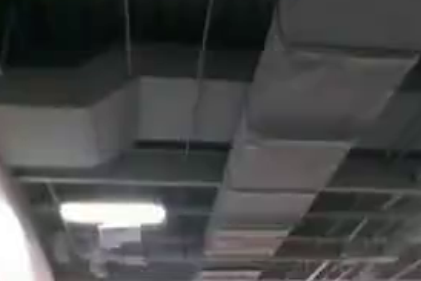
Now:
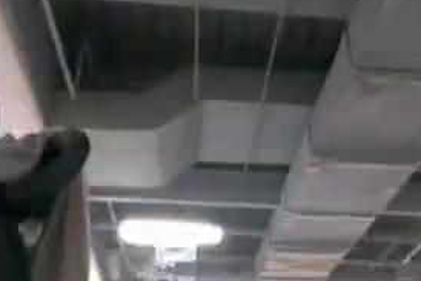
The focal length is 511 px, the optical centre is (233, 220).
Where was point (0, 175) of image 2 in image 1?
moved
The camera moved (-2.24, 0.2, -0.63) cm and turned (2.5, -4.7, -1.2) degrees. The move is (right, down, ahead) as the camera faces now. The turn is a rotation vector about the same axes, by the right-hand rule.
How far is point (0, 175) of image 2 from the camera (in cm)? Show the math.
In image 1: it moved, so can't triangulate
Depth ≈ 22.1 cm
